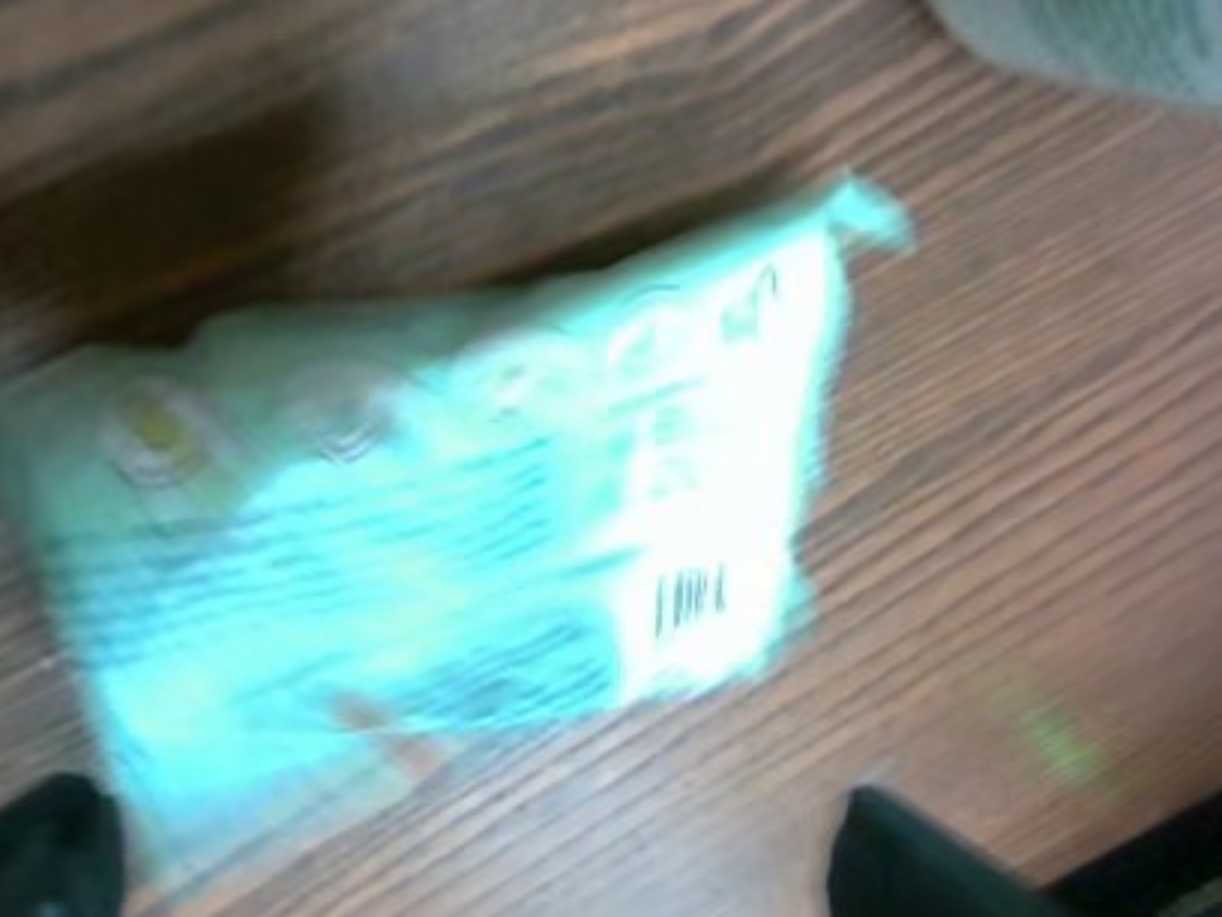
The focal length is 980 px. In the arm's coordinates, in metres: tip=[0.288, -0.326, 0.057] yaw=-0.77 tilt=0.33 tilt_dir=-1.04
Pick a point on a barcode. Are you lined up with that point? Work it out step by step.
Barcode: at (693, 585)
Where the gripper would land: (382, 633)
Offset right in the picture ≈ 0.044 m
Offset up in the picture ≈ -0.002 m
Picture right, in the arm's axes = (cos(yaw), sin(yaw)) = (cos(-0.77), sin(-0.77)) = (0.718, -0.696)
Picture up, in the arm's axes = (-sin(yaw), cos(yaw)) = (0.696, 0.718)
Move = offset right · picture right + offset up · picture up = 0.044 · (0.718, -0.696) + (-0.002) · (0.696, 0.718) = (0.030, -0.032) m
New position = tip + move = (0.288, -0.326) + (0.030, -0.032) = (0.318, -0.358) m
Length of the move = √(0.030² + (-0.032)²) = 0.044 m
Lined up (within 0.02 m)? 0.044 ≥ 0.02, so no
